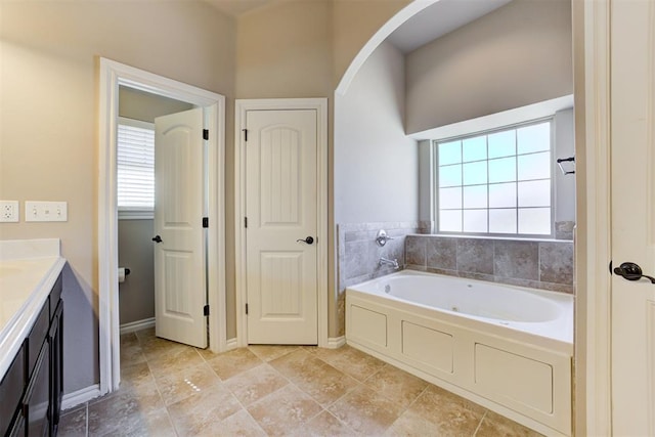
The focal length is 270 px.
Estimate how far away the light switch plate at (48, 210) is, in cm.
147.6
